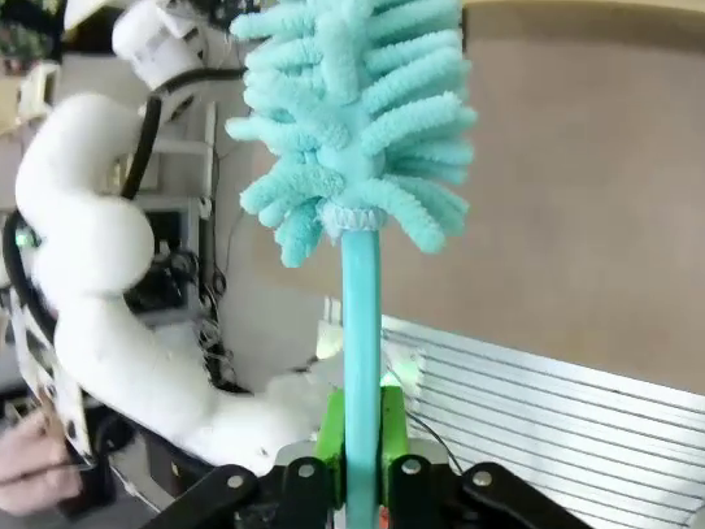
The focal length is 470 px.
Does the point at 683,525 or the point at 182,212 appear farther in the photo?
the point at 182,212

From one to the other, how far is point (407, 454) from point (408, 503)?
18 millimetres

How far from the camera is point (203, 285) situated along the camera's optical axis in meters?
2.314

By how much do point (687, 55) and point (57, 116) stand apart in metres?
0.790

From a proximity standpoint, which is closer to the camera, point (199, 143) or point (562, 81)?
point (562, 81)

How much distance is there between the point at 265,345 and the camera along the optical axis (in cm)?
217.2

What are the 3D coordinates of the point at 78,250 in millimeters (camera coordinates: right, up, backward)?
(-303, 18, -459)

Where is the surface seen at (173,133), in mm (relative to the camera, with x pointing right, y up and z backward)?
(-952, 708, -2315)

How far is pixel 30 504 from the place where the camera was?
1.684 metres

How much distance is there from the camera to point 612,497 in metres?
0.644

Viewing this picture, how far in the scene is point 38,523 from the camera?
9.539 ft

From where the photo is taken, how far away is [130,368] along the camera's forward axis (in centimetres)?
49.1

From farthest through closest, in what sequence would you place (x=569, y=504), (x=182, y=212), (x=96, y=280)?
(x=182, y=212) → (x=569, y=504) → (x=96, y=280)

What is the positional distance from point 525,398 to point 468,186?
376mm

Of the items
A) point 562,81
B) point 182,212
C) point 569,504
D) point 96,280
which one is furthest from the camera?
point 182,212

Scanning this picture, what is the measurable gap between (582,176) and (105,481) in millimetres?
2577

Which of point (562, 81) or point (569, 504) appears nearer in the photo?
point (562, 81)

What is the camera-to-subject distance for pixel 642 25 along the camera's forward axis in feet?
1.487

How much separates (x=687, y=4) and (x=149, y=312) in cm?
225.0

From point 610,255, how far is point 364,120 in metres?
0.522

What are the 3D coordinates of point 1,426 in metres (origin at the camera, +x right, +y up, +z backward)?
(-3.957, -1.811, -4.010)

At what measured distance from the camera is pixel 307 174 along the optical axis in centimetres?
10.7

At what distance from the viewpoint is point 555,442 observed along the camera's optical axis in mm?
707
